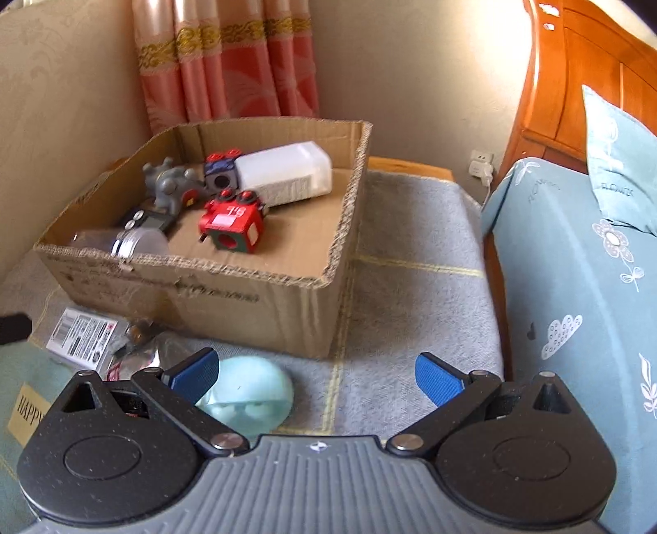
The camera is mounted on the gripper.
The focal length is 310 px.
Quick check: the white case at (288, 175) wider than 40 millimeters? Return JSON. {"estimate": true}
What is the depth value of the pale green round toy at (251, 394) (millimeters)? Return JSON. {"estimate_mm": 163}
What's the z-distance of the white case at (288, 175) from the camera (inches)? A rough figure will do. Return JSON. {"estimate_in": 10}
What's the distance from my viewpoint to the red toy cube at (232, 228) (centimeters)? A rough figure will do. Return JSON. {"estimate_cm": 22}
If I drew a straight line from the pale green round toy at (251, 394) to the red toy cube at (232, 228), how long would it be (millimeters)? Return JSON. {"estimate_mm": 123}
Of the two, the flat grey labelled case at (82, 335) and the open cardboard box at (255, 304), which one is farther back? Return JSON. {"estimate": "flat grey labelled case"}
